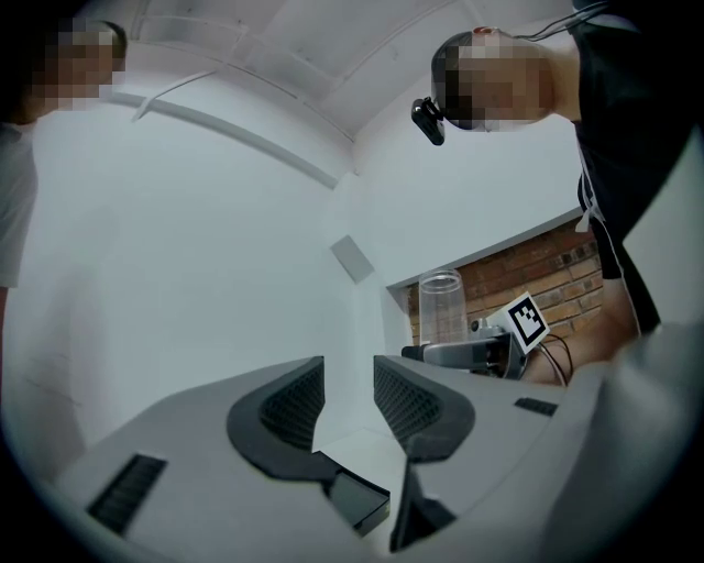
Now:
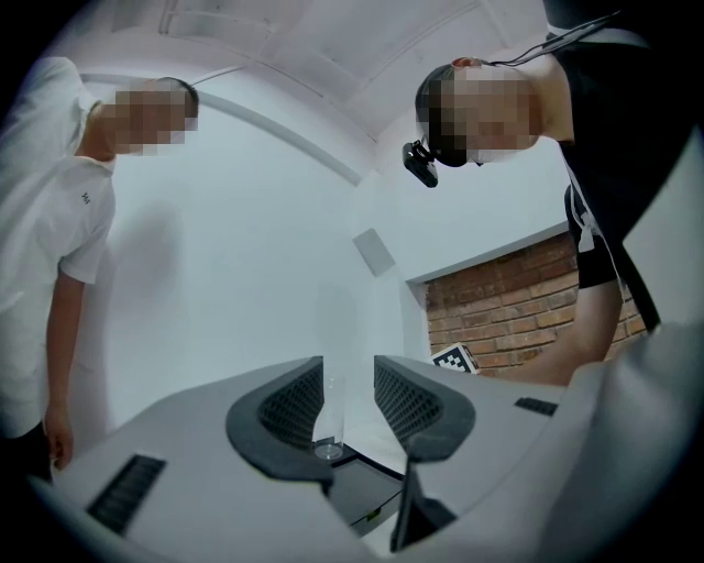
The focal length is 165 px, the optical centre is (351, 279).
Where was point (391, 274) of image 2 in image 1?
[370, 280]
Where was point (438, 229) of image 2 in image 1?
[416, 232]
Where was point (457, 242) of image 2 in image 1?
[436, 245]
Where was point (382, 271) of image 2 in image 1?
[361, 278]
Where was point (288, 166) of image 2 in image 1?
[259, 174]
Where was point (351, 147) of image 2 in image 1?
[327, 149]
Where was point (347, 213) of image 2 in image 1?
[323, 219]
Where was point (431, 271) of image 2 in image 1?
[413, 275]
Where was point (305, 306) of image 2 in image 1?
[281, 322]
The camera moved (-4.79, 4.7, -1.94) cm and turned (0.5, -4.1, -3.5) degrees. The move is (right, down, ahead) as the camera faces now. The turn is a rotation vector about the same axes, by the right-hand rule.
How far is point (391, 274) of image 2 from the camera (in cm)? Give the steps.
In image 1: (370, 280)
Lens distortion: small
Without the rotation = (370, 280) rotated by (-0.5, 4.1, 3.5) degrees = (382, 283)
Disparity in x = 382 − 391 = -9 px, too small to triangulate
Depth ≈ 81.4 cm
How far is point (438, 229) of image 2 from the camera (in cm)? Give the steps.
In image 1: (416, 232)
Lens distortion: too large to triangulate
Depth ≈ 70.7 cm
